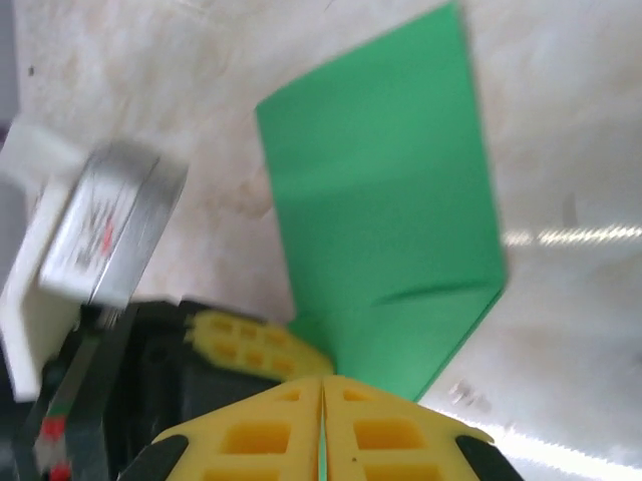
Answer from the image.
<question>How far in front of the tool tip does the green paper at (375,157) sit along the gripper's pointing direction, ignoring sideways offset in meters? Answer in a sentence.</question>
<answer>Looking down the gripper's axis, the fingertips are behind the green paper at (375,157) by 0.08 m.</answer>
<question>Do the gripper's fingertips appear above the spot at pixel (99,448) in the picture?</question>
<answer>Yes.</answer>
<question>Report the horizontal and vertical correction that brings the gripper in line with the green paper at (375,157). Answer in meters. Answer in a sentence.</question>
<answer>For the TCP to aim directly at the green paper at (375,157), the required in-plane correction is 0.02 m right and 0.04 m up.</answer>
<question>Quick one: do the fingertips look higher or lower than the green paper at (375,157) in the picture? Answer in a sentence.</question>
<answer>In the picture, the fingertips appear lower than the green paper at (375,157).</answer>
